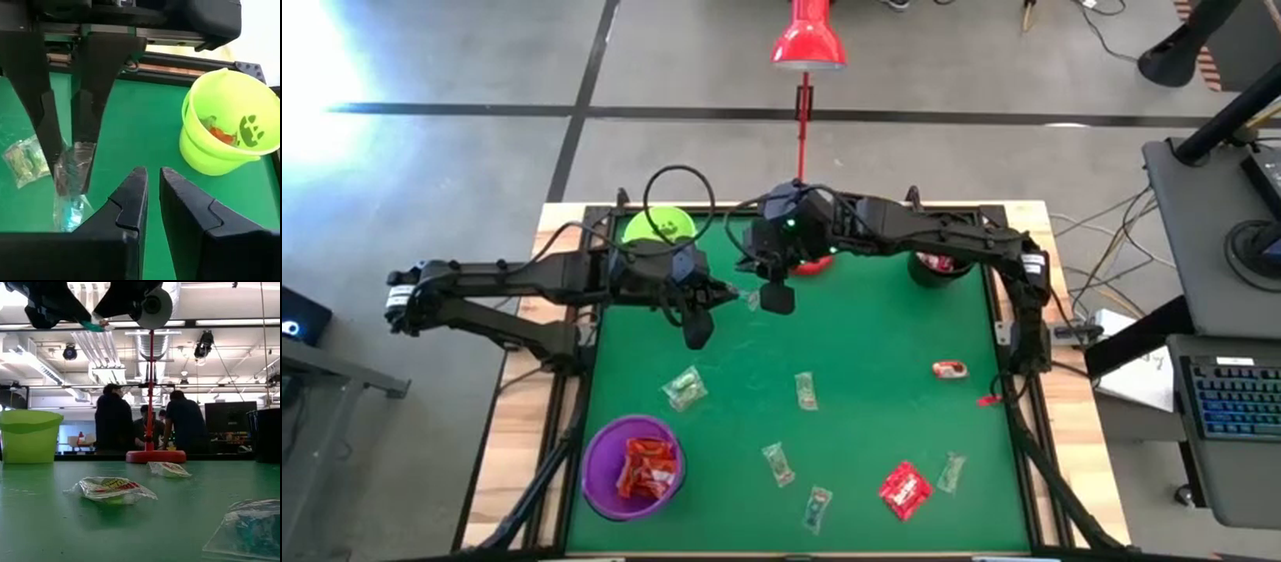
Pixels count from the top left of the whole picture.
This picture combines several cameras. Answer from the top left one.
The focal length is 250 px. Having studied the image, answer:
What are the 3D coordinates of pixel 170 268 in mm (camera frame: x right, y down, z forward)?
(42, 175, 346)

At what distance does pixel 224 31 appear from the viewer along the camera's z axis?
0.415 ft

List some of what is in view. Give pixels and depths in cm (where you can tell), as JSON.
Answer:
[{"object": "lime-green cup", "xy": [232, 121], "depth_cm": 45.6}, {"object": "little orange candy", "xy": [222, 134]}]

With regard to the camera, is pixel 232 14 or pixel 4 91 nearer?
pixel 232 14

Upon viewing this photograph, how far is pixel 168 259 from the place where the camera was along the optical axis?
0.351 m

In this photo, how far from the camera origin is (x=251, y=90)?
15.98 inches

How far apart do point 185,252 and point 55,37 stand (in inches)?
4.38

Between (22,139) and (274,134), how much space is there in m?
0.393

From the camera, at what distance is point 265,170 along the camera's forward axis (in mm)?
450

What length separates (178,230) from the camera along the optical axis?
0.079 metres

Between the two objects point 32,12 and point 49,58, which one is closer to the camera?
point 32,12

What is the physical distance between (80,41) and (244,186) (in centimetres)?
38.9

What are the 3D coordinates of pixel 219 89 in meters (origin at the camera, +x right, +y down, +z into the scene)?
(0.132, -0.083, 0.421)

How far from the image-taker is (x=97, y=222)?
0.205 ft

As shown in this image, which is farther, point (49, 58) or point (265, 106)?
point (49, 58)

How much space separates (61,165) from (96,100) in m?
0.035

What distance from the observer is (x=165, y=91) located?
512 mm

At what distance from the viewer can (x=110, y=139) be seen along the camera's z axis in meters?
0.435
